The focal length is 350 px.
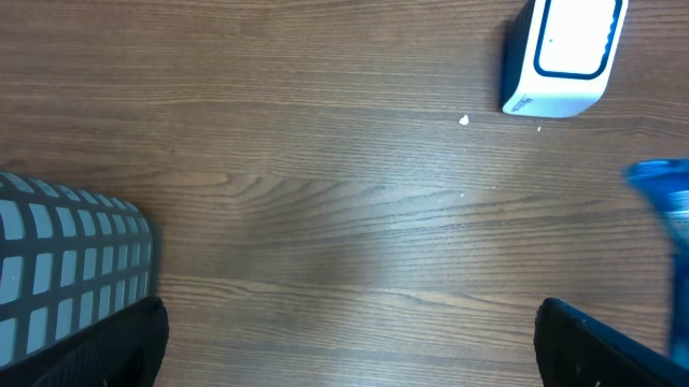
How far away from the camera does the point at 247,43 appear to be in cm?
42.8

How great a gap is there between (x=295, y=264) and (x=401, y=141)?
19.2 cm

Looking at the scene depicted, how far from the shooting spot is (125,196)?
16.49 inches

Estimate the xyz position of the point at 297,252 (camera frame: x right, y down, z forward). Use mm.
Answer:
(-57, 67, 410)

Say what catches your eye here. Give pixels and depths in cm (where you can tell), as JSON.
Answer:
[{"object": "scanner", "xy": [565, 48], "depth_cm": 34.5}, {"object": "packet", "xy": [665, 199]}]

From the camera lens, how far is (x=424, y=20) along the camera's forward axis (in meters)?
0.424

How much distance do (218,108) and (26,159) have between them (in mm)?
245

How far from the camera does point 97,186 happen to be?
42.0 centimetres

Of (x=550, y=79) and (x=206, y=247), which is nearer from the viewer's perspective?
(x=550, y=79)

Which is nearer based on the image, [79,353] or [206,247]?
[79,353]

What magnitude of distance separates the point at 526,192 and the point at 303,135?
272 millimetres

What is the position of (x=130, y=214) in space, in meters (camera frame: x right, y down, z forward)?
(-0.213, 0.019, 0.343)

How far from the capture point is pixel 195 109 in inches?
16.69

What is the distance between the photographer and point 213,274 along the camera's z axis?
41.1cm

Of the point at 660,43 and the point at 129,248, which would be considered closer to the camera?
the point at 129,248

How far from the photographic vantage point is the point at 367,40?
424 millimetres

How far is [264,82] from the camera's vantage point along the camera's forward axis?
424mm

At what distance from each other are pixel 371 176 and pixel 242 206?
15.7 centimetres
